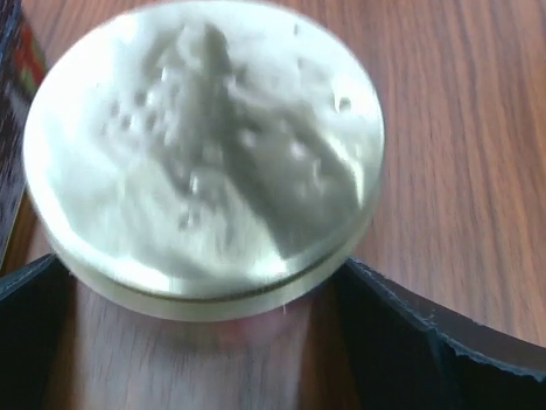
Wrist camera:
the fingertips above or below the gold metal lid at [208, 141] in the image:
below
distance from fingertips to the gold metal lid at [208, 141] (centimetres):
6
